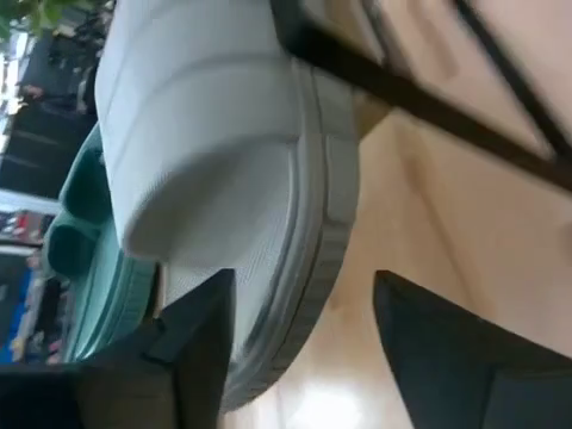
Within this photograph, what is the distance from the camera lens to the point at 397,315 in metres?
0.090

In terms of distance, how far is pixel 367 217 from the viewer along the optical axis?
1.103 ft

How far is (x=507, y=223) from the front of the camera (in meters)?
0.239

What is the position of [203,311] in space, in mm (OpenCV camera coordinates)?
(-16, 19, 76)

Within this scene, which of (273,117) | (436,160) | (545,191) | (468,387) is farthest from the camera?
(436,160)

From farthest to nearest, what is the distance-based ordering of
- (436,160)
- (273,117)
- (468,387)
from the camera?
(436,160), (273,117), (468,387)

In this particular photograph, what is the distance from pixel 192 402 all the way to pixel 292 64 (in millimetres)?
89

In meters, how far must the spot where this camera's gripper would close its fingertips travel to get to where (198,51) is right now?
0.078

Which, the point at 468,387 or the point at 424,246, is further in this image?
the point at 424,246

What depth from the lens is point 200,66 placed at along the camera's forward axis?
0.384 ft

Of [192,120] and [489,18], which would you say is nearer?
[192,120]

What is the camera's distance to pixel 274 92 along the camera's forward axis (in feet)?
0.354

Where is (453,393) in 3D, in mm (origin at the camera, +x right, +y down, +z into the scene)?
(30, 32, 69)

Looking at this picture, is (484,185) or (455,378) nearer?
(455,378)

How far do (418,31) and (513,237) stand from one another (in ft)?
0.674

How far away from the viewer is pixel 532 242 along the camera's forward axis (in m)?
0.224

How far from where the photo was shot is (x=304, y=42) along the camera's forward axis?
0.106m

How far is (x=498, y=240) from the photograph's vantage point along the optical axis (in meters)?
0.240

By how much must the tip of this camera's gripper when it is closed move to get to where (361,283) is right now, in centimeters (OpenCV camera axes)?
(5.7, 3.7, 21.2)

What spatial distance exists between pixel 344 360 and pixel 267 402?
119 millimetres

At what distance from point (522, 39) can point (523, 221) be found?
4.89 inches

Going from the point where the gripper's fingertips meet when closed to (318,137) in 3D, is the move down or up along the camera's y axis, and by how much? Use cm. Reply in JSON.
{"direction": "up", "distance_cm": 4.1}

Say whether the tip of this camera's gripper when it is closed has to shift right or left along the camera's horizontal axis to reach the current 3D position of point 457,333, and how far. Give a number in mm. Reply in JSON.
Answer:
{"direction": "right", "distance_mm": 25}

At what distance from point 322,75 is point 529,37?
0.220 metres

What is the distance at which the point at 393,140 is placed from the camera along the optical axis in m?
0.334

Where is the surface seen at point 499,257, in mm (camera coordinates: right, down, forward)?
(129, 26, 237)

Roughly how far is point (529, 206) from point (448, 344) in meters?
0.198
